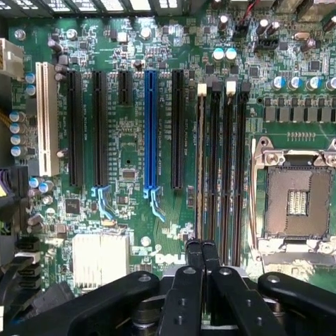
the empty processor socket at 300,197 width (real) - 4.8 centimetres.
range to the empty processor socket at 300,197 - 21.7 centimetres.
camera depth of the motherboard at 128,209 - 22.7 centimetres.
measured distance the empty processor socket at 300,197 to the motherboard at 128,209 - 13.7 centimetres.
